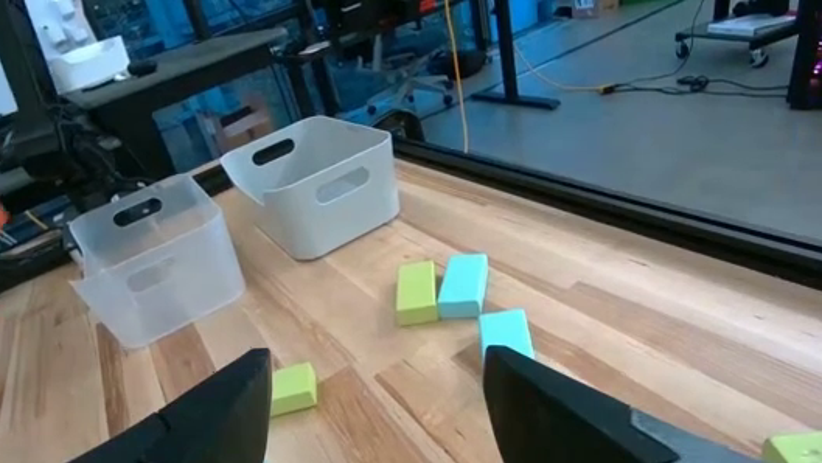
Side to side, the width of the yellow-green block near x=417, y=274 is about 1.1 inches.
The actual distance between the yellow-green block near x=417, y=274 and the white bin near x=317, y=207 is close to 4.9 inches.
